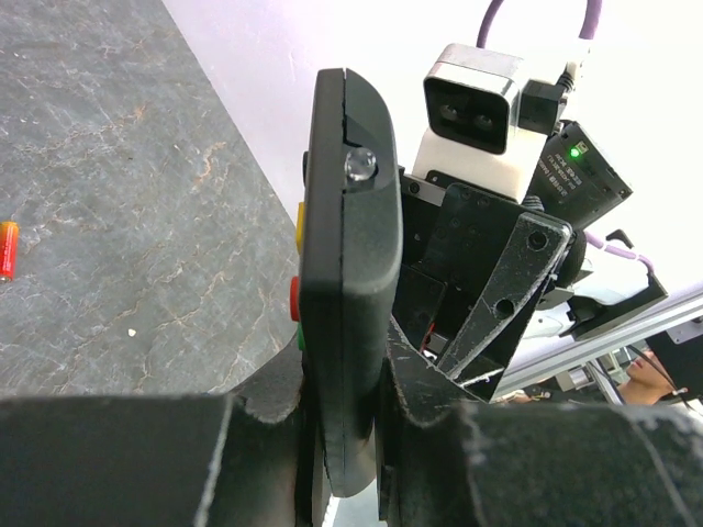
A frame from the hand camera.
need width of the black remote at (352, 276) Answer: 13 mm.
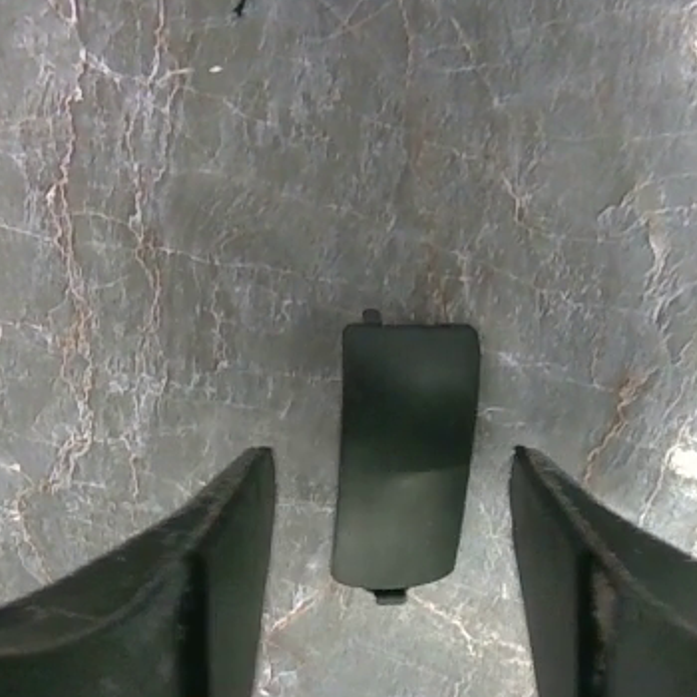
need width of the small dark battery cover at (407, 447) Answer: 26 mm.
